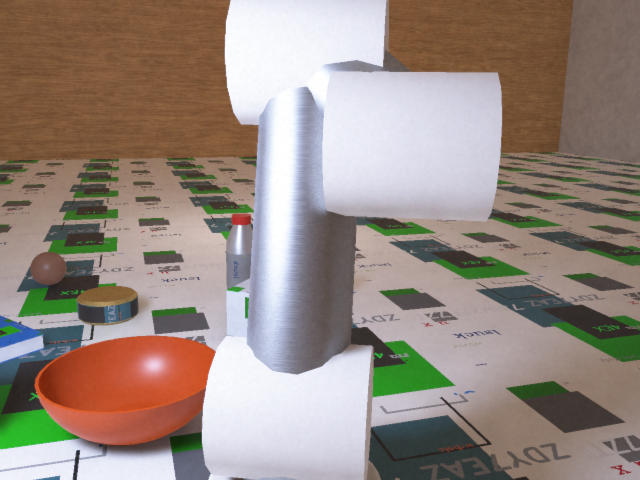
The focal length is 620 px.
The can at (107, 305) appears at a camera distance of 86.5 centimeters.
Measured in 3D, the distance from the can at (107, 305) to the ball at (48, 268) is 22.9 centimeters.
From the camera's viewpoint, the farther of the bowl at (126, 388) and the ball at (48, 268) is the ball.
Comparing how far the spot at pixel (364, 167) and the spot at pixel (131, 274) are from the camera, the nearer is the spot at pixel (364, 167).
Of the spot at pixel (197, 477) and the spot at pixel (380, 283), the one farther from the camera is the spot at pixel (380, 283).
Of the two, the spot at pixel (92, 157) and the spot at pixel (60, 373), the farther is the spot at pixel (92, 157).
